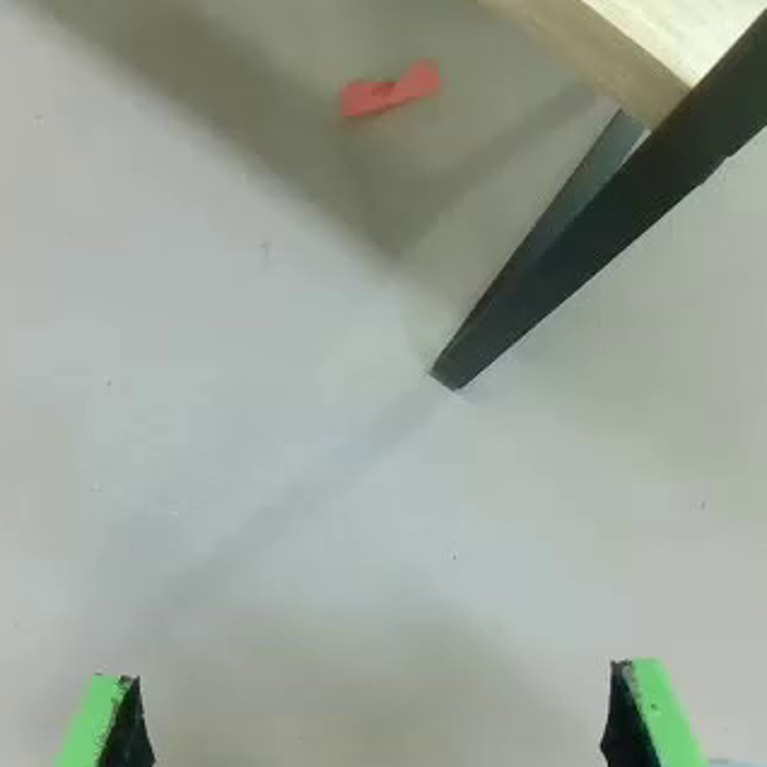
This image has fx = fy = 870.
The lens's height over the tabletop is 25.8 cm.
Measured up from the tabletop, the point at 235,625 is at 0.0 cm.
